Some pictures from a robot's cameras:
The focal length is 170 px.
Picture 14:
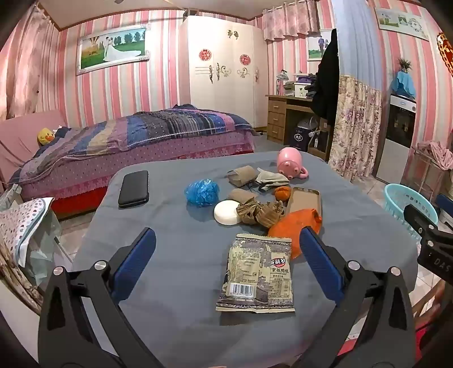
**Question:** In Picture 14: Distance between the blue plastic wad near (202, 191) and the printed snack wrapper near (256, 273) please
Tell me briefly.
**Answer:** My estimate is 19.7 cm.

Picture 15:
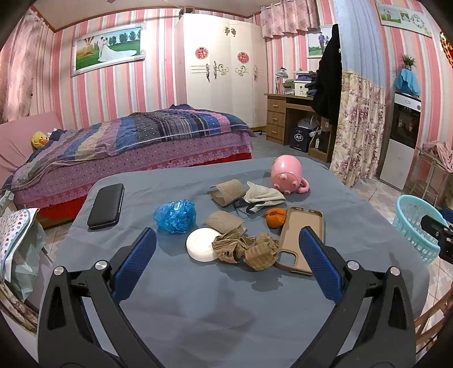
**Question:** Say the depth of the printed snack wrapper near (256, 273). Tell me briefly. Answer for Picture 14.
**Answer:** It's about 20.4 cm away.

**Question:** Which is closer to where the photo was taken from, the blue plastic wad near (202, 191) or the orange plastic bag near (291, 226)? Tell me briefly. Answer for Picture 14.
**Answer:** The orange plastic bag is the nearer one.

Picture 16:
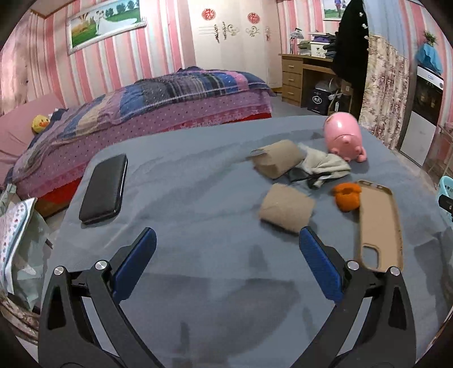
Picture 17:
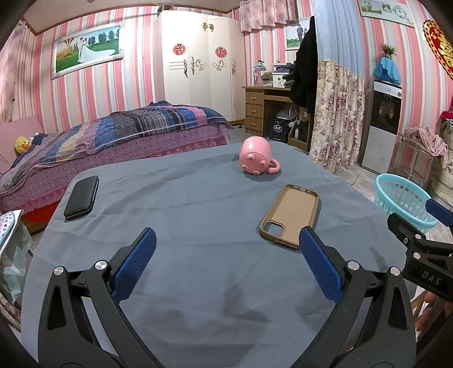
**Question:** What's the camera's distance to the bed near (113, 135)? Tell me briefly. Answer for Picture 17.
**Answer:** Depth: 95.8 cm.

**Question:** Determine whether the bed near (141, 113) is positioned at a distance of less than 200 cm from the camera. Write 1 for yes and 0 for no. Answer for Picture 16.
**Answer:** 1

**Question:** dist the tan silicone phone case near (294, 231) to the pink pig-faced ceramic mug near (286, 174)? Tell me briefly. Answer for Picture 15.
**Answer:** Around 13.4 cm, point to point.

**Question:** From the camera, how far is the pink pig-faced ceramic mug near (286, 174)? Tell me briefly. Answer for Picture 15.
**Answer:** Roughly 36.9 cm from the viewpoint.

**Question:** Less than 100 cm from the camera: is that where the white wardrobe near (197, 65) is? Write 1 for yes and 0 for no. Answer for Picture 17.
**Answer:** 0

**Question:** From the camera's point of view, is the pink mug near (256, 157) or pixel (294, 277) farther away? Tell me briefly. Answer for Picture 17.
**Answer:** The pink mug near (256, 157), by depth.

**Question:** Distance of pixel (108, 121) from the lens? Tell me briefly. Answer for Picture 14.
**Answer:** About 217.0 cm from the camera.

